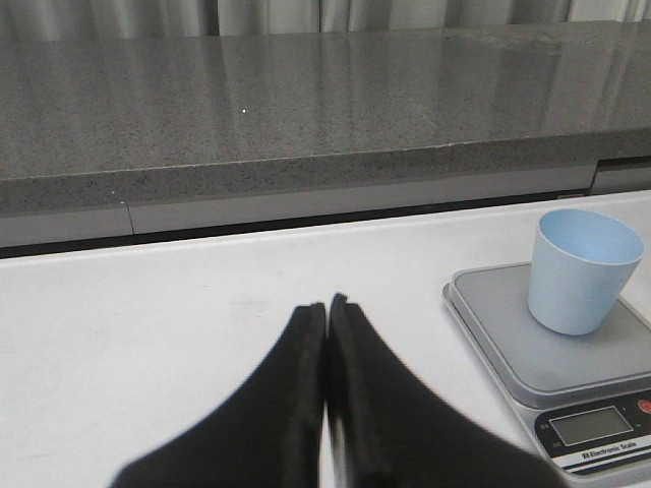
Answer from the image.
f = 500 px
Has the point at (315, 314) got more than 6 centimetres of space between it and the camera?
yes
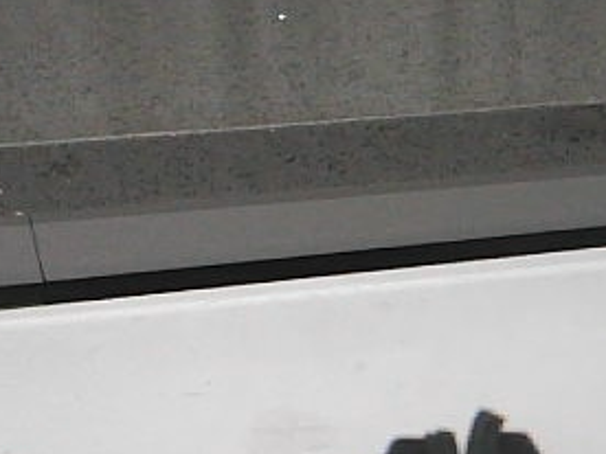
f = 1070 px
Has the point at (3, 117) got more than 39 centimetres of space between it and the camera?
yes
